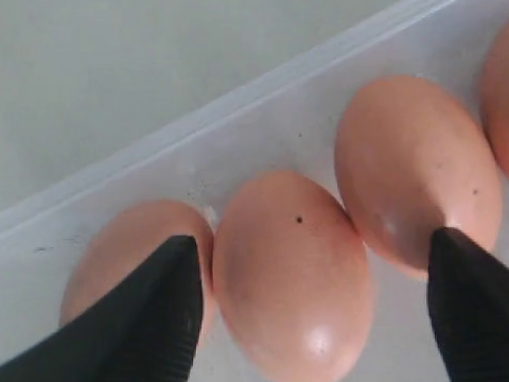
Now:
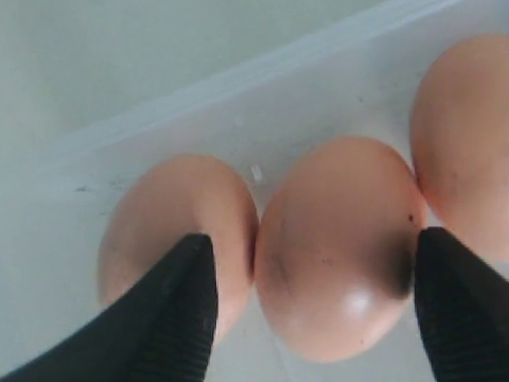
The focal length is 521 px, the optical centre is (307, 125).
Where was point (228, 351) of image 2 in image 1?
hidden
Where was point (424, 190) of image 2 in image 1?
moved
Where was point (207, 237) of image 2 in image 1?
on the gripper
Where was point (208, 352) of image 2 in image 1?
on the gripper
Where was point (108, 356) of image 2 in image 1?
on the gripper
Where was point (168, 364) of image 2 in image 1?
on the gripper
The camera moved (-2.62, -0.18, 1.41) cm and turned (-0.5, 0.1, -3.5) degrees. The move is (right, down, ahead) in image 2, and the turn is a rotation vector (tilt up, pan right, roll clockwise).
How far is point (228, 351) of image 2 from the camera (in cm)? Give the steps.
Match in image 1: hidden, so can't triangulate
Depth by eye ≈ 16.9 cm
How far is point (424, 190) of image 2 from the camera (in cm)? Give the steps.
Match in image 1: it moved, so can't triangulate
Depth by eye ≈ 12.9 cm
